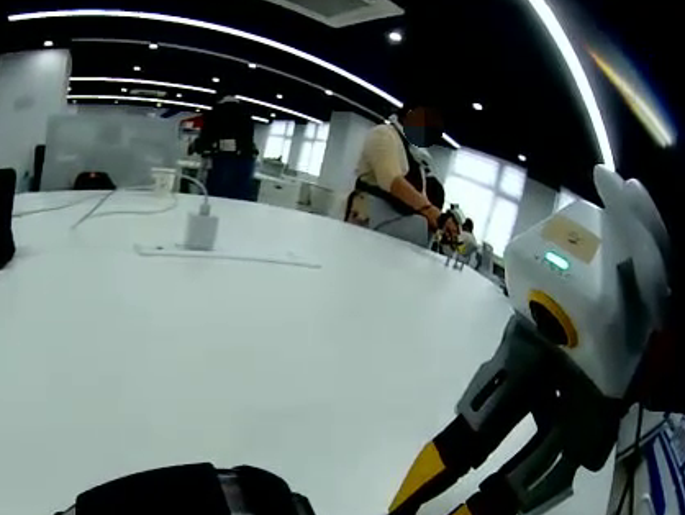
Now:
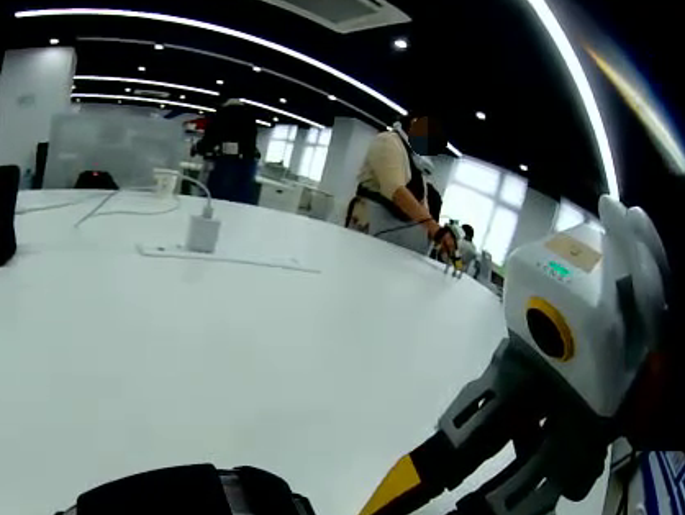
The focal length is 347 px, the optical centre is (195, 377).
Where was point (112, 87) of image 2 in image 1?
[108, 88]
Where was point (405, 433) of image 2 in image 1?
[408, 427]
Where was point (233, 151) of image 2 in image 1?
[231, 148]
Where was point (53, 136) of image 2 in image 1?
[50, 139]
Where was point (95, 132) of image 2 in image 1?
[93, 133]
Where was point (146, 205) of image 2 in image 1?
[144, 205]
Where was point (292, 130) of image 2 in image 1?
[289, 126]
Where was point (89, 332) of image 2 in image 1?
[88, 332]
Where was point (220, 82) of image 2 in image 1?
[216, 80]
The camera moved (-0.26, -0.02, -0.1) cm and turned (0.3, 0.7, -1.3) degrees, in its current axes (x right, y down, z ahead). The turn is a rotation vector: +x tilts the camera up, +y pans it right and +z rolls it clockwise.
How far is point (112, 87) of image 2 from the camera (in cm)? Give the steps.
In image 1: (108, 88)
Lens distortion: too large to triangulate
Estimated depth ≈ 429.6 cm
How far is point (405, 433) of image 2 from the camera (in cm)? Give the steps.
In image 1: (408, 427)
Lens distortion: too large to triangulate
Estimated depth ≈ 24.6 cm
